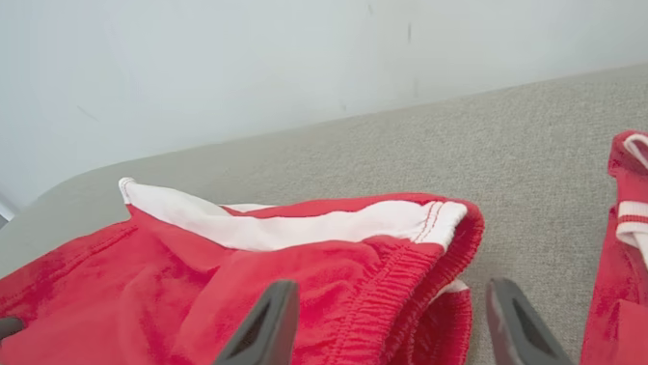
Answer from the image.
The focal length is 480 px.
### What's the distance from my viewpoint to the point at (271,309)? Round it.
About 9 centimeters.

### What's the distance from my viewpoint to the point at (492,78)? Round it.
About 49 centimeters.

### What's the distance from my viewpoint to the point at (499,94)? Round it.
About 33 centimeters.

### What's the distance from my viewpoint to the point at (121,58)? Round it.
About 70 centimeters.

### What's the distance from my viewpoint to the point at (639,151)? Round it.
About 15 centimeters.

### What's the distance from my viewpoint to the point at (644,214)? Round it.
About 15 centimeters.

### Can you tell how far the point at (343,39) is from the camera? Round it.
About 54 centimeters.

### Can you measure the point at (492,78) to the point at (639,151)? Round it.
About 35 centimeters.

